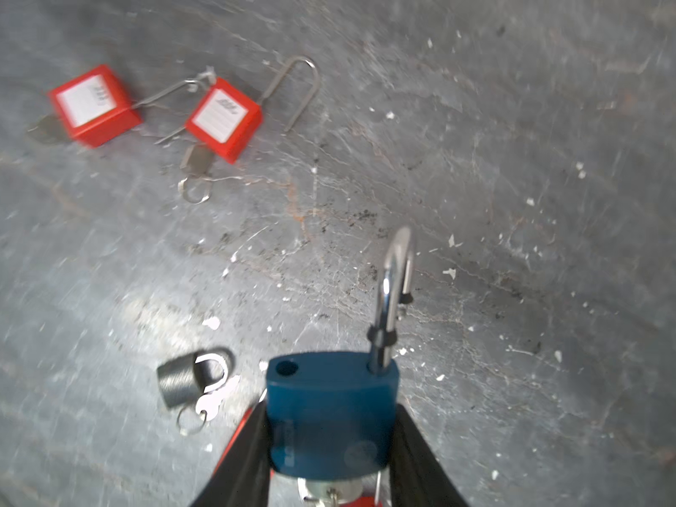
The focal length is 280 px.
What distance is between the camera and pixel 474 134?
9.76 inches

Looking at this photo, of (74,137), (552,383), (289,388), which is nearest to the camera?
(289,388)

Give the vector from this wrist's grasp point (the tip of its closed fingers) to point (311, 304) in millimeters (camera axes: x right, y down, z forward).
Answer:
(-18, -11, 137)

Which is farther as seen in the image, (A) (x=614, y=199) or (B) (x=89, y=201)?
(A) (x=614, y=199)

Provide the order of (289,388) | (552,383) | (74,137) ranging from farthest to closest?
(552,383) > (74,137) > (289,388)

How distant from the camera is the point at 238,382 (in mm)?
224

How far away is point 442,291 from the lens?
24.0 centimetres

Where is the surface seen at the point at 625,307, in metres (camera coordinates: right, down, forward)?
(0.245, 0.043, 0.252)

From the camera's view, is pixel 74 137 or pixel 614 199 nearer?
pixel 74 137

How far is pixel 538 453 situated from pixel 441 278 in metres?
0.157

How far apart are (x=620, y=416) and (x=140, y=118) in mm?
460

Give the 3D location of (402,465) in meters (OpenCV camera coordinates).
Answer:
(0.017, 0.052, 0.075)

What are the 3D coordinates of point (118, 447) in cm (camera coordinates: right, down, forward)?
(-17.0, 14.1, 21.6)

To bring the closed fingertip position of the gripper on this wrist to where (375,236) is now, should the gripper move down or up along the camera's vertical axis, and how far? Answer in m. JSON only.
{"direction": "up", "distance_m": 0.063}

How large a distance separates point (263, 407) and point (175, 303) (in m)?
0.176

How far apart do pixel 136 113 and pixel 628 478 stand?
0.490 metres

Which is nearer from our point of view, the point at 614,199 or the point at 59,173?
the point at 59,173

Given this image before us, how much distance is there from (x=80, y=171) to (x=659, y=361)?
0.503m

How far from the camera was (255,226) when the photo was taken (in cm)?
23.1

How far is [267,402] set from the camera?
80 millimetres

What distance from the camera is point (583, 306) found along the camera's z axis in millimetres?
249

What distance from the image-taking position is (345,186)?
238 mm

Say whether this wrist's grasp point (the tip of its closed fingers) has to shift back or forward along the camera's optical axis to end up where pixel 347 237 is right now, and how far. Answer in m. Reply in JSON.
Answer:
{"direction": "forward", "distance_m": 0.142}

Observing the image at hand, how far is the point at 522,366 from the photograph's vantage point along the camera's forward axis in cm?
24.2

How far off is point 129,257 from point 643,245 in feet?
1.413

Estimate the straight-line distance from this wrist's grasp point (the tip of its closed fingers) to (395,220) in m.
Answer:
0.171

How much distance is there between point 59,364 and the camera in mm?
215
